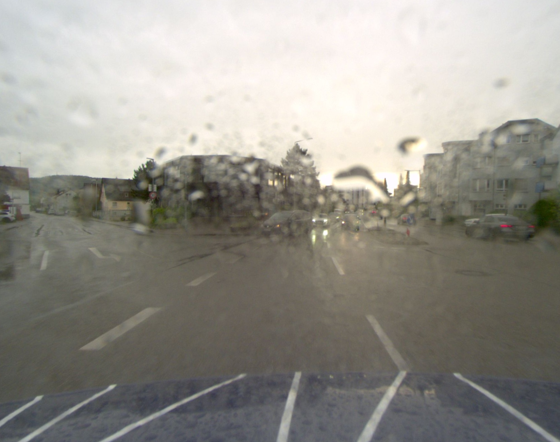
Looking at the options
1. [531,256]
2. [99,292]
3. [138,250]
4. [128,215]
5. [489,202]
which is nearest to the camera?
[99,292]

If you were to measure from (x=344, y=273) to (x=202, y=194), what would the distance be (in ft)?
101

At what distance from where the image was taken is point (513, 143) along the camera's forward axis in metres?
37.1

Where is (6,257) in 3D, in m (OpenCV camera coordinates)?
(-10.02, 1.35, 12.10)

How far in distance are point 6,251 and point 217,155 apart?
23479mm

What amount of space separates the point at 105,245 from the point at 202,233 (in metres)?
7.54

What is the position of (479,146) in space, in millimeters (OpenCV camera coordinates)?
(25437, -9522, 37830)

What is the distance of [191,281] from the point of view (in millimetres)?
7724

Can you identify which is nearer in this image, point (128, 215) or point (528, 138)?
point (528, 138)

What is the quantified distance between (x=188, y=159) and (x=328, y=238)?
2277cm

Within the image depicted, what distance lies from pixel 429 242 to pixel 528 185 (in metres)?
31.6

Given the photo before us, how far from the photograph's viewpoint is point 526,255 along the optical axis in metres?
10.8

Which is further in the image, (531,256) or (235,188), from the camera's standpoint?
(235,188)

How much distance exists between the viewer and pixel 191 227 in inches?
1080

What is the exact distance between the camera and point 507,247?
13.7m

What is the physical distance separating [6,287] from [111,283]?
2212 millimetres

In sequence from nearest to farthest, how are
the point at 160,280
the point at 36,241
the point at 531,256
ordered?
the point at 160,280, the point at 531,256, the point at 36,241

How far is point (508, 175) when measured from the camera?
1477 inches

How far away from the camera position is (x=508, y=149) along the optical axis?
37.4 meters

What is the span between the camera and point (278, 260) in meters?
10.6

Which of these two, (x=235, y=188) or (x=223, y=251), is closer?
(x=223, y=251)

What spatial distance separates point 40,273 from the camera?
9104mm

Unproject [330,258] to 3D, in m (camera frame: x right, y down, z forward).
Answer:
(1.86, 1.34, 11.07)
